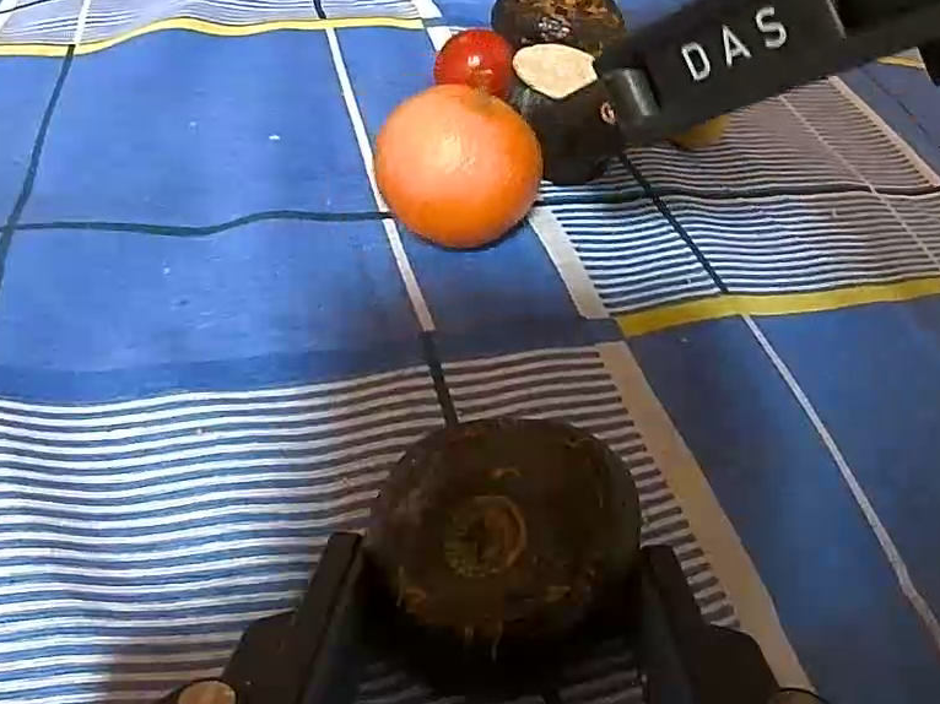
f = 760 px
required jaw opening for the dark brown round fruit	41 millimetres
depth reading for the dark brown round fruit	106 millimetres
